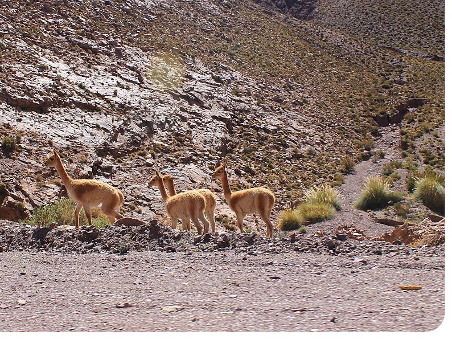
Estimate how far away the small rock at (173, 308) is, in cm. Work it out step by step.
Edge pixels: (162, 309), (181, 309)
Physical size ~ 21.1 cm
Size in pixels = 181 - 162 = 19 px
Focal length ~ 520 px
Depth = focal length * physical size / size in pixels = 520 * 21.1 / 19 = 577.5 cm
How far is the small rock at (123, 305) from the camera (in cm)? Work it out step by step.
Edge pixels: (115, 306), (132, 304)
Physical size ~ 18.9 cm
Size in pixels = sqrt((132 - 115)**2 + (306 - 304)**2) = 17 px
Depth = focal length * physical size / size in pixels = 520 * 18.9 / 17 = 578.1 cm
